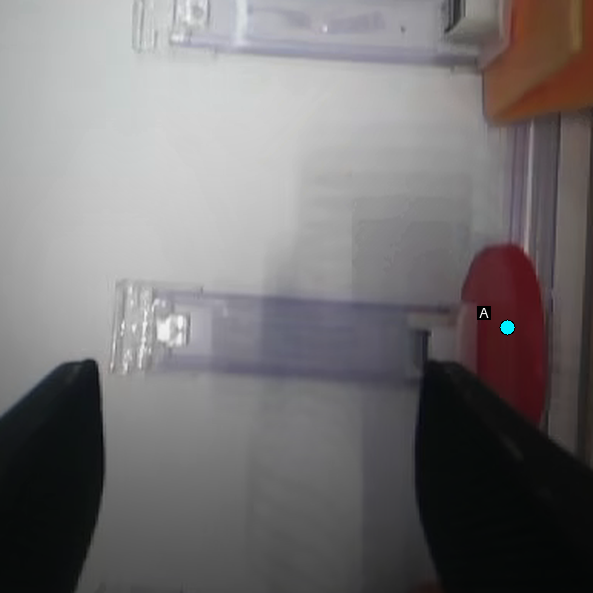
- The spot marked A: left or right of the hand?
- right
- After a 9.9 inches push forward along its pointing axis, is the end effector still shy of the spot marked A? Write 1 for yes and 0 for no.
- 0
